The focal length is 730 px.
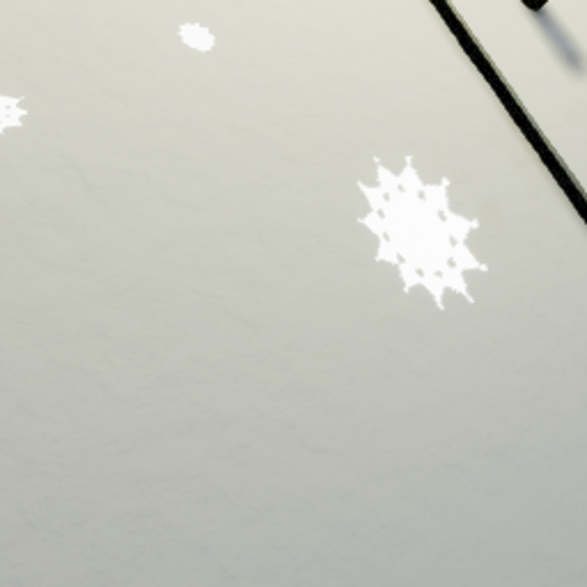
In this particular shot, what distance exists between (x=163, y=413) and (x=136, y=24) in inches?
76.5

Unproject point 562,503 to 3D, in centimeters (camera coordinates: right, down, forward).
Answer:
(136, 99, 391)

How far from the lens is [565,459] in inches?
157

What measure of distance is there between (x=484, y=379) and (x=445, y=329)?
32cm

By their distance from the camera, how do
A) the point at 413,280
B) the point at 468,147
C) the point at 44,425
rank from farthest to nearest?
the point at 468,147 → the point at 44,425 → the point at 413,280

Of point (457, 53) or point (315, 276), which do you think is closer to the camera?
point (315, 276)

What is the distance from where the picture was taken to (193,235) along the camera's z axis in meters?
3.52

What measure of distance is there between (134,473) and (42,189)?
1.24 m

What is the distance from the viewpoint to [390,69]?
430cm

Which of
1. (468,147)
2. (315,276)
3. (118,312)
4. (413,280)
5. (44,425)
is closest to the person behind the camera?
(413,280)

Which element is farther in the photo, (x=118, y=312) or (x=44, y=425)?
(x=118, y=312)

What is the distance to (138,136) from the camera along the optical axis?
354 cm

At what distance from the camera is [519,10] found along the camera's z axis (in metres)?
4.75

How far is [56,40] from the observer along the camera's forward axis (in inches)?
138

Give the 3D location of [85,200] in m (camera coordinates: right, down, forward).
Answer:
(-0.93, -0.45, 3.37)

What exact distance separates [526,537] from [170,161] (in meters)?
2.47

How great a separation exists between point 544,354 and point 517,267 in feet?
1.63

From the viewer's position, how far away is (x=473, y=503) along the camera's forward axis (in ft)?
12.2

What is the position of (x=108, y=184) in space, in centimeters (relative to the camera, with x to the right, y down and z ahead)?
(-84, -53, 342)

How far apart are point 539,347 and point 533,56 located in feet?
6.40

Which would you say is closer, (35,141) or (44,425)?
(44,425)

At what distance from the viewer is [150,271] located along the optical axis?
11.2ft

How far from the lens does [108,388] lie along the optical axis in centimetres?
321
